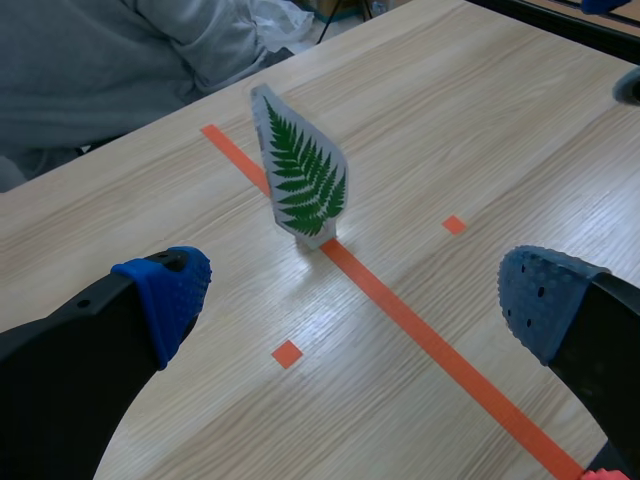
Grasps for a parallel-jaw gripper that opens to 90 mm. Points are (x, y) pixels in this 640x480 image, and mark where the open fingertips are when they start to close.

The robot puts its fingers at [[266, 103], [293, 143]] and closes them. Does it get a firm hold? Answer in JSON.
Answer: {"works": true}

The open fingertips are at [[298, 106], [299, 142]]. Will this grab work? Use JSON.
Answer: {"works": true}

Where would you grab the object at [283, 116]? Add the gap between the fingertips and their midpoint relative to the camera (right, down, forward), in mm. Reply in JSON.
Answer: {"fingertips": [[229, 127], [340, 122]], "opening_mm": 88, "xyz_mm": [-30, -97, 310]}

